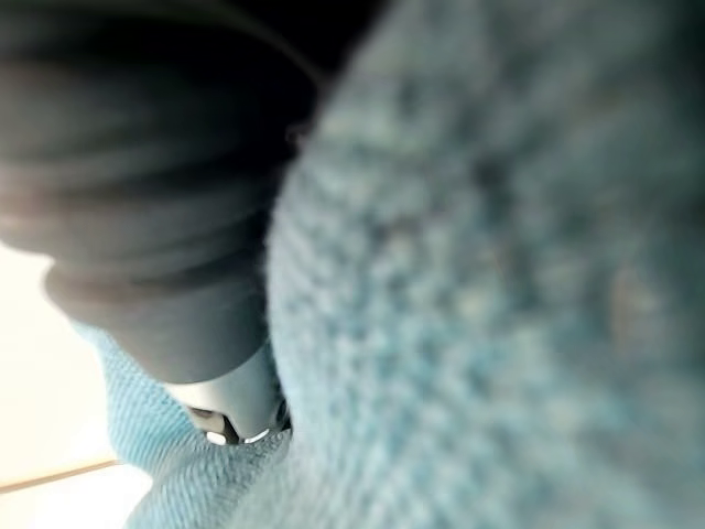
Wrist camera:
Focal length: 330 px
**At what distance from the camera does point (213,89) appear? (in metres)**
Approx. 0.044 m.

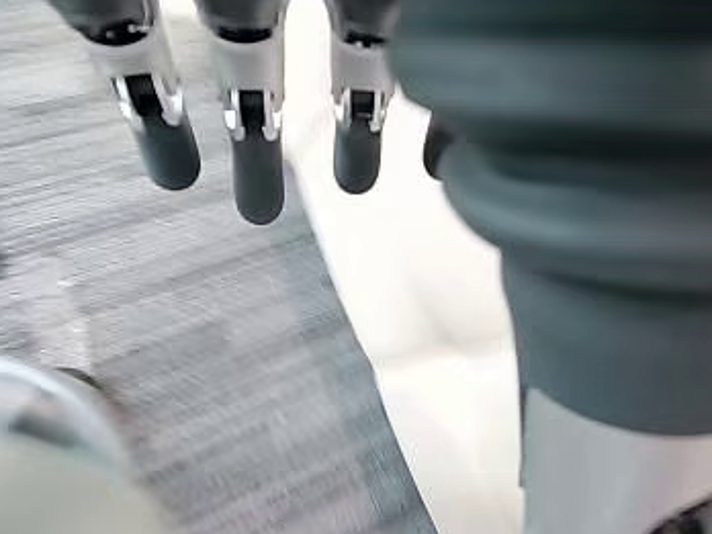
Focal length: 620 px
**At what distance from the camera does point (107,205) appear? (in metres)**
Approx. 0.614 m.

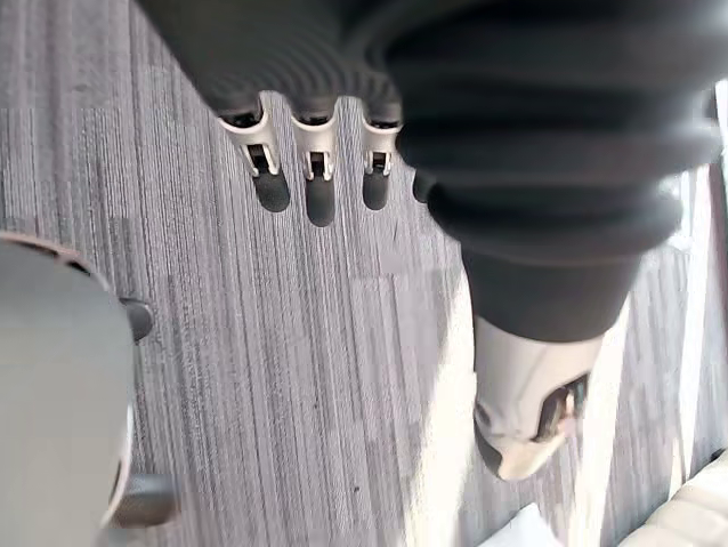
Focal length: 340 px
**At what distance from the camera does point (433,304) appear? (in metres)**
Approx. 0.824 m.

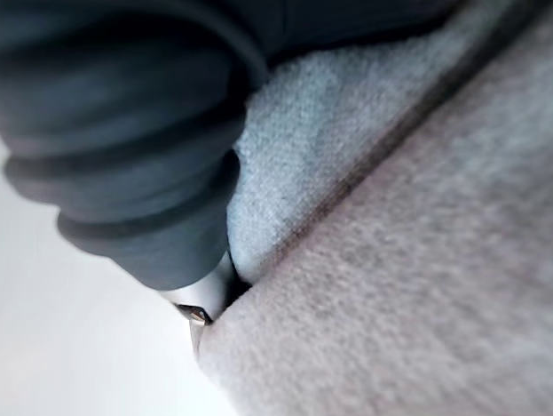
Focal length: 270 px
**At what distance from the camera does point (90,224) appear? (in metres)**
Approx. 0.059 m.

